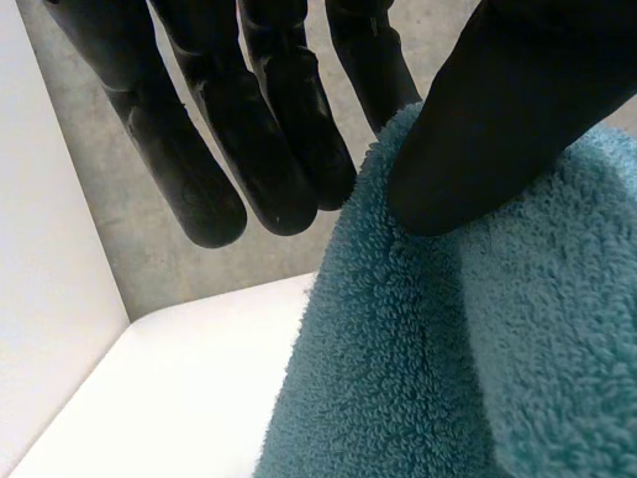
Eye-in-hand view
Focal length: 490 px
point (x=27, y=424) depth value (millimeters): 440
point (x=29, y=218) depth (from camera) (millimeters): 525
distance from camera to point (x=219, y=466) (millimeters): 342
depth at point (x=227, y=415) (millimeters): 401
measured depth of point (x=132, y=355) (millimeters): 573
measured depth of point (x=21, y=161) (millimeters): 537
